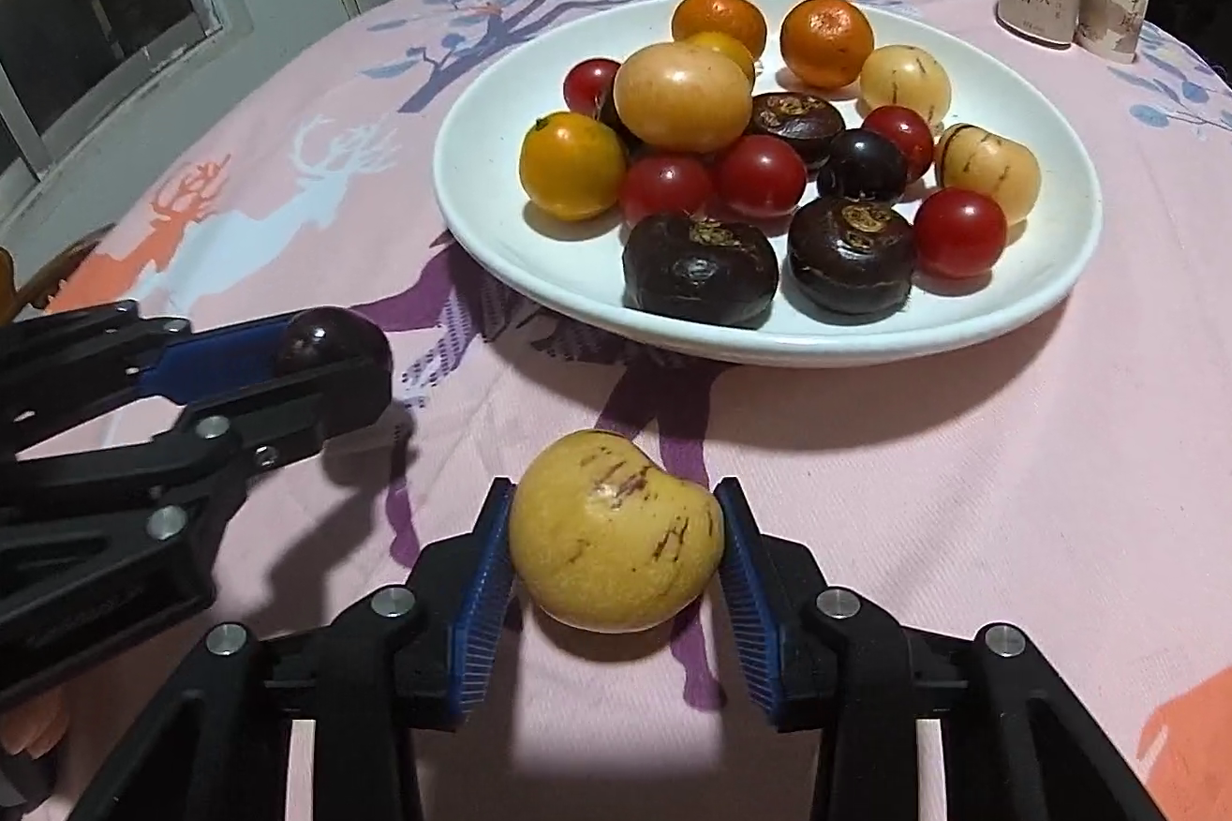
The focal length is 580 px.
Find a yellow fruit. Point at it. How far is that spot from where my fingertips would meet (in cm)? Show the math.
Where the fingertips would meet: pixel (624, 507), depth ≈ 12.9 cm
Yellow fruit: pixel (616, 540), depth ≈ 9.7 cm
Ahead = object depth − fingertip depth = 9.7 − 12.9 = -3.2 cm
Right of the fingertips ≈ -0.2 cm
Down from the fingertips ≈ -0.3 cm
Total distance = √(ahead² + right² + down²) = √((-3.2)² + (-0.2)² + (-0.3)²) = 3.2 cm
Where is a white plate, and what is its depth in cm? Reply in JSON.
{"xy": [1028, 265], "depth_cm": 15.0}
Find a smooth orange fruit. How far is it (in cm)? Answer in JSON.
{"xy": [710, 7], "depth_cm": 23.7}
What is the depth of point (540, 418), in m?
0.165
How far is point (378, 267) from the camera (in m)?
0.219
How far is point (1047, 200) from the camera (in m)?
0.167
